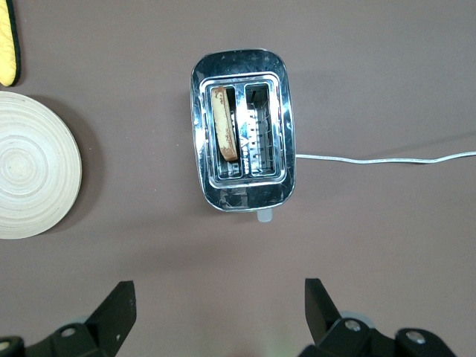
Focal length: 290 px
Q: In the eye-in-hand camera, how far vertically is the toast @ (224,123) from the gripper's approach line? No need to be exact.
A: Up 4 inches
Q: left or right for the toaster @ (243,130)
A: Right
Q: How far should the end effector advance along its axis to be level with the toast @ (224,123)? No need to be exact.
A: 10 inches
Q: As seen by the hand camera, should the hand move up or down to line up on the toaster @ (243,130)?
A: Up
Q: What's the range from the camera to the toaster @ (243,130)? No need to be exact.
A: 17 inches
